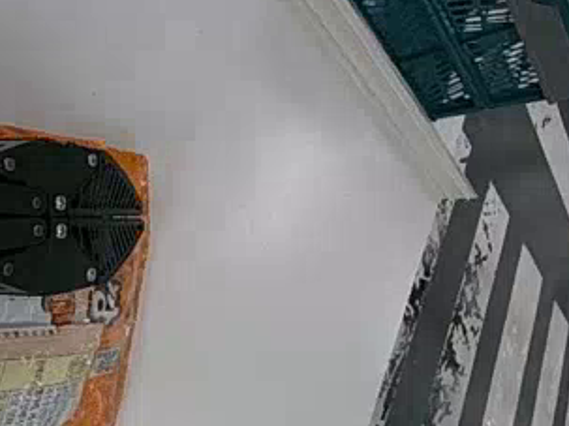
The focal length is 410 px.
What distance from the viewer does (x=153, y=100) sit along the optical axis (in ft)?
0.806

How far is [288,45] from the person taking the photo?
1.062 feet

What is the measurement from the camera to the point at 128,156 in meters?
0.223

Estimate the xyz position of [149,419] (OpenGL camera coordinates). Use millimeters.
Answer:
(-83, -126, -244)

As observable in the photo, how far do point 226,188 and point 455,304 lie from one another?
2206 millimetres

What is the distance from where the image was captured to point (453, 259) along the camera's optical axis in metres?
2.194

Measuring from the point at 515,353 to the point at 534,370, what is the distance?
457mm

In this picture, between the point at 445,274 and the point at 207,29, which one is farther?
the point at 445,274

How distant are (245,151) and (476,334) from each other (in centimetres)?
250.5

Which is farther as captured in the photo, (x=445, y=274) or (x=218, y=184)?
(x=445, y=274)

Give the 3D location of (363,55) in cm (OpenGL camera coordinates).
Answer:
(6.7, 13.6, -35.3)

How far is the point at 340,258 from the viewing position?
1.215ft

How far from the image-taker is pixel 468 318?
7.641 ft

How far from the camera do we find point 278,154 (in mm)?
317

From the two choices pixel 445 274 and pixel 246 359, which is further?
pixel 445 274

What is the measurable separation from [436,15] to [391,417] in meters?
1.829

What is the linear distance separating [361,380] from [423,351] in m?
1.770

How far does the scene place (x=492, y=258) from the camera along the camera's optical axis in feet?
8.364

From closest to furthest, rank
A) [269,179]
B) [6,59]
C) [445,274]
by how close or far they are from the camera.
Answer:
[6,59]
[269,179]
[445,274]

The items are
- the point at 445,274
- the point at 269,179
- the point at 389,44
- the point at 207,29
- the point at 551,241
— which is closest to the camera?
the point at 207,29

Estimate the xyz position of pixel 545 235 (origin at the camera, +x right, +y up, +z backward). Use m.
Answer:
(2.051, -0.178, -3.269)

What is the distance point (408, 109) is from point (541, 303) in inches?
137.91

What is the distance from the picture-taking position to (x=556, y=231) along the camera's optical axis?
348.1 cm
